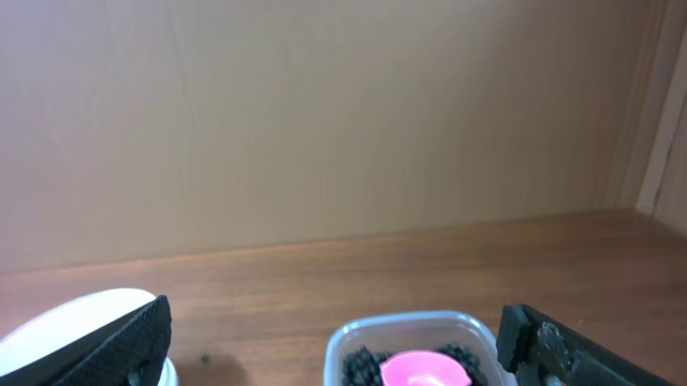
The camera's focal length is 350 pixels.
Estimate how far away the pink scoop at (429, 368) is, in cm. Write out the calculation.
Physical size ≈ 7.3 cm
Opposite edges: (381, 368), (463, 368)
Size in pixels = 463 − 381 = 82 px
Distance = focal length × physical size / size in pixels = 350 × 7.3 / 82 = 31.2 cm
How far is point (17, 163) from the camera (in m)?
0.60
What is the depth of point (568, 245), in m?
0.56
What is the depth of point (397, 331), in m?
0.36
